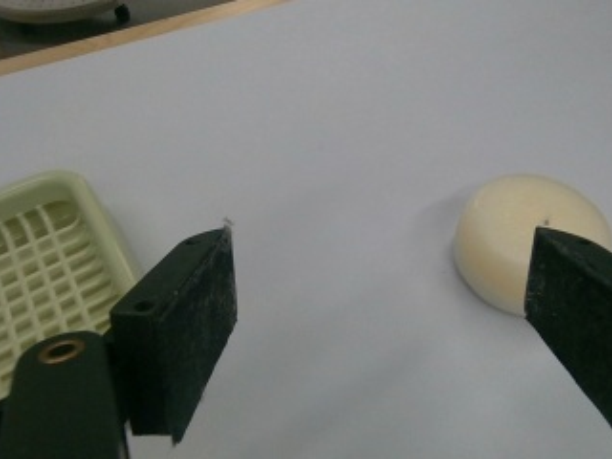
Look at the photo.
Prompt: Check: pixel 540,402 nearer than 400mm to camera? Yes or no?
Response: yes

Prompt: Please tell me the depth of the ribbed pale-green tray as seen from the camera. Don't guess: give "missing" if it isn't shown.
Response: around 198mm

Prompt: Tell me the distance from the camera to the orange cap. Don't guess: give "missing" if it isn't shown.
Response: missing

